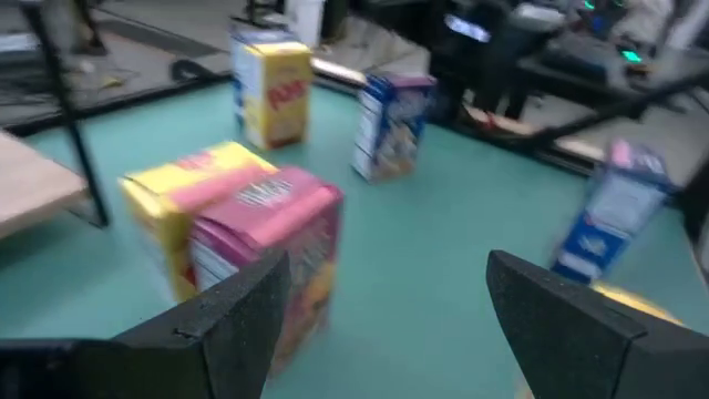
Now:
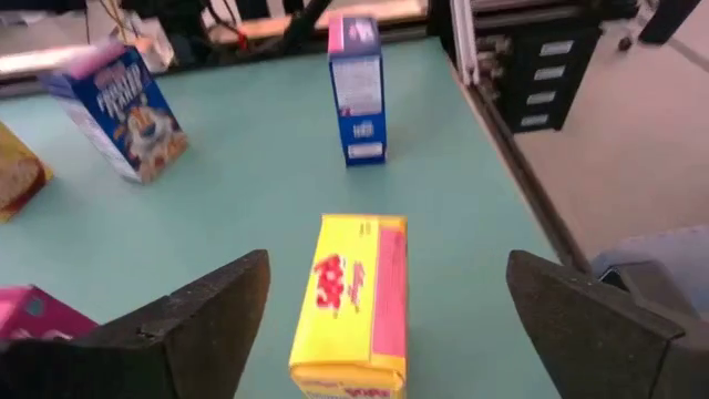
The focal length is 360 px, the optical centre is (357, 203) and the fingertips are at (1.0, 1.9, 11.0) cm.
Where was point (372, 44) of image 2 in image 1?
[660, 175]
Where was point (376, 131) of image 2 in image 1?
[606, 255]
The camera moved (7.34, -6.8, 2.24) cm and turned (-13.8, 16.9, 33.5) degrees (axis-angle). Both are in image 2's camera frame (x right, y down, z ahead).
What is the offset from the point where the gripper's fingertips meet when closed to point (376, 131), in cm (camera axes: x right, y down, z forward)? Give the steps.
Match in image 1: (606, 255)
Lens distortion: small
With the camera's turn undone = (606, 255) rotated by (13.8, -16.9, -33.5) degrees = (448, 68)
Shift in x = 448 − 376 = 72 px
Pixels from centre = 448 − 357 = 91 px
Depth = (focal length × move right − pixels from centre × move ahead) ÷ shift = (360 × 7.34 − 91 × 2.24) ÷ 72 = (2642.4 − 203.84) ÷ 72 = 2438.56 ÷ 72 = 33.9 cm
Right of the camera = (x − centre x) × depth ÷ focal length = (376 − 357) × 33.9 ÷ 360 = 1.8 cm
Down from the camera = (y − centre y) × depth ÷ focal length = (131 − 203) × 33.9 ÷ 360 = -6.8 cm
Offset = (right, down, depth) − fingertips = (1.8, -6.8, 33.9) − (1.0, 1.9, 11.0) = (0.8, -8.7, 22.9) cm
Between the fingers? no
